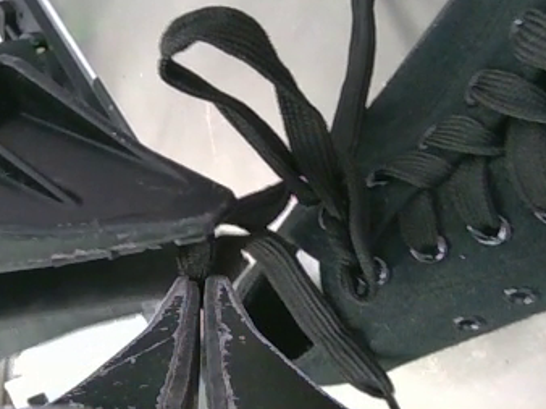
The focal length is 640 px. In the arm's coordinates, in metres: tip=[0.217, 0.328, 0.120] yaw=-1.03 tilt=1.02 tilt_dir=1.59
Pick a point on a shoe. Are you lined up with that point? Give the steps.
Shoe: pixel (545, 156)
Spot straight below the gripper: (320, 244)
Error right in the picture ~ 0.045 m
Error up in the picture ~ 0.037 m
Picture right, in the arm's axes = (cos(yaw), sin(yaw)) = (cos(-1.03), sin(-1.03)) = (0.515, -0.857)
Picture up, in the arm's axes = (-sin(yaw), cos(yaw)) = (0.857, 0.515)
Move = error right * picture right + error up * picture up = 0.045 * (0.515, -0.857) + 0.037 * (0.857, 0.515) = (0.055, -0.020) m
New position = tip + move = (0.217, 0.328) + (0.055, -0.020) = (0.272, 0.308) m
Length of the move = sqrt(0.055**2 + (-0.020)**2) = 0.059 m
Lined up (within 0.02 m)? 0.059 >= 0.02, so no
